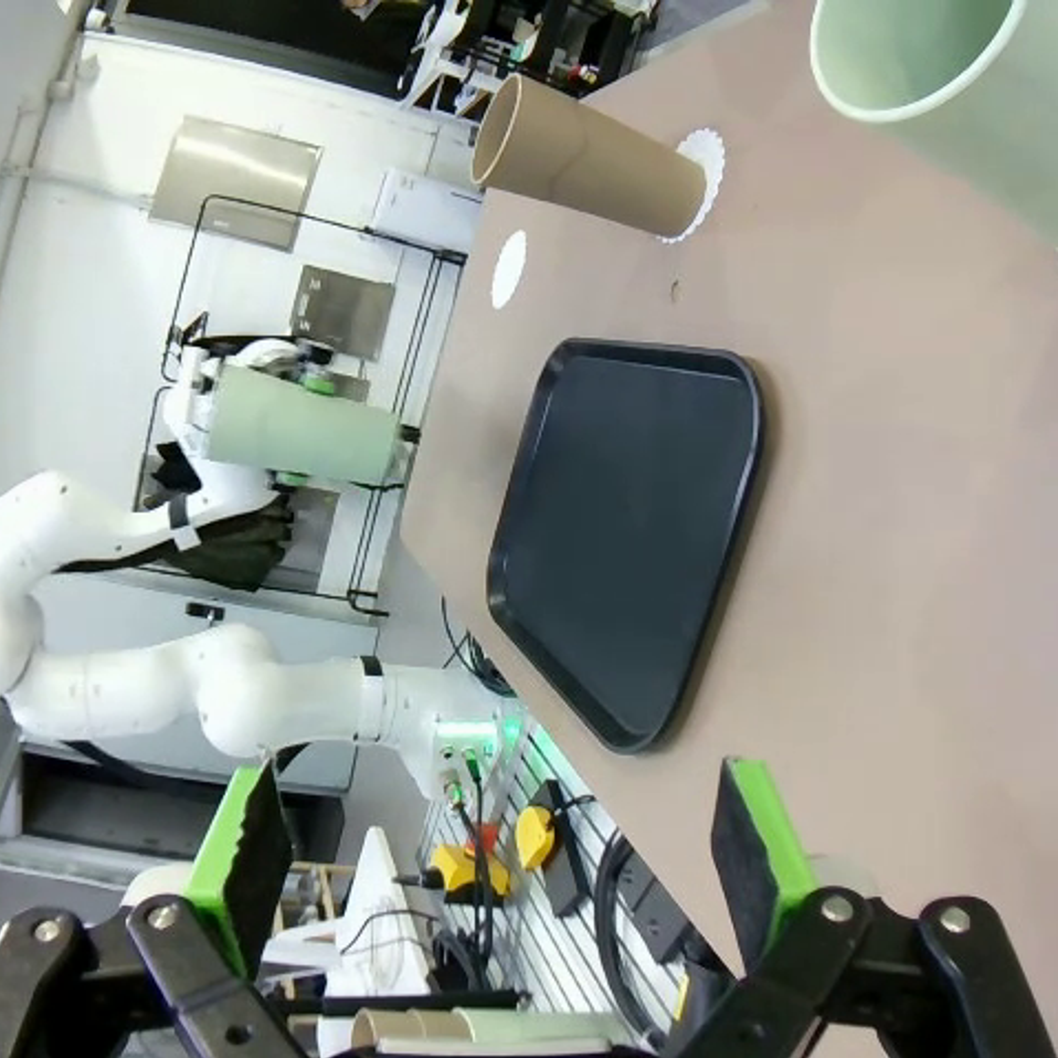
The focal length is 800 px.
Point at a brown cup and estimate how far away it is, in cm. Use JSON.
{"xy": [546, 149], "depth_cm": 48.2}
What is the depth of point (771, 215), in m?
0.454
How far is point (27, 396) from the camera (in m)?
3.774
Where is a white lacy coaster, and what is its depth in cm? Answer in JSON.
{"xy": [703, 144], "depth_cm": 53.9}
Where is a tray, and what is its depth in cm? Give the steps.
Position in the image: (623, 517)
Edge pixels: (573, 707), (670, 347)
Span in the image = √((670 - 573)² + (707 - 347)²) = 373 px
Physical span ≈ 26.5 cm
Depth = focal length × physical span / span in the image = 800 × 26.5 / 373 = 56.8 cm
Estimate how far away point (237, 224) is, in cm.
384.6
